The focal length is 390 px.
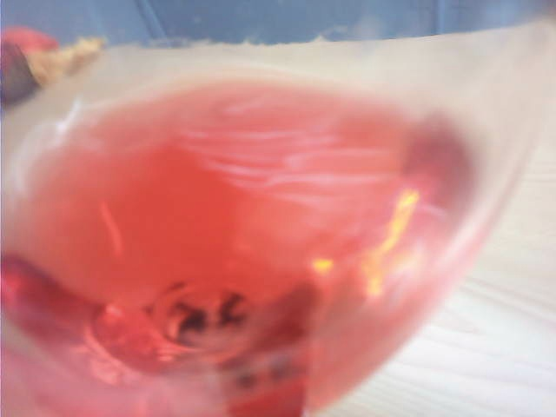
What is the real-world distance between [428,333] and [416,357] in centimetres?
1.7

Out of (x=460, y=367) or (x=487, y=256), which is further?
(x=487, y=256)

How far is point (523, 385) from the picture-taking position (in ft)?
0.644

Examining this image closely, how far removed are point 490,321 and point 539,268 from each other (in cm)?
4.9

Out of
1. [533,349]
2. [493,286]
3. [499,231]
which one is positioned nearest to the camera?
[533,349]

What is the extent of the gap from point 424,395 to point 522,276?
9.6 cm

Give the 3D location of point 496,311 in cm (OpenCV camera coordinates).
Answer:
(12.3, 6.0, 22.8)

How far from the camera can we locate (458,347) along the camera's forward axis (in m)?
0.219

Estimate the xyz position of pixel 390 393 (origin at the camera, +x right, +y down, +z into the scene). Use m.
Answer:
(0.057, 0.099, 0.211)

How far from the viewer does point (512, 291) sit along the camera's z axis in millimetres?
234

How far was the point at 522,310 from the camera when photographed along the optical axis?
224 millimetres

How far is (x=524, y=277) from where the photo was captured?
0.238 metres

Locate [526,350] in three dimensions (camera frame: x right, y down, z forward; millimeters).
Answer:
(127, 75, 208)

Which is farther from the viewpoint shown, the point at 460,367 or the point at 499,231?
the point at 499,231

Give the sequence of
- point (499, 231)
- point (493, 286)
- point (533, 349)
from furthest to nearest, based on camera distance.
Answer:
point (499, 231) > point (493, 286) > point (533, 349)

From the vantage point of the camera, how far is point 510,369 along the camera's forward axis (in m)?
0.203

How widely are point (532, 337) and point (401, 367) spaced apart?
71 mm

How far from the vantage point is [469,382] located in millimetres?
204

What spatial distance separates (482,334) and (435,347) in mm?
26

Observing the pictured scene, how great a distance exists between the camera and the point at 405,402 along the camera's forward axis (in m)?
0.205

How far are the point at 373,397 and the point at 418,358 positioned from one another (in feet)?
0.110

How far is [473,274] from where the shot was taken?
0.819ft
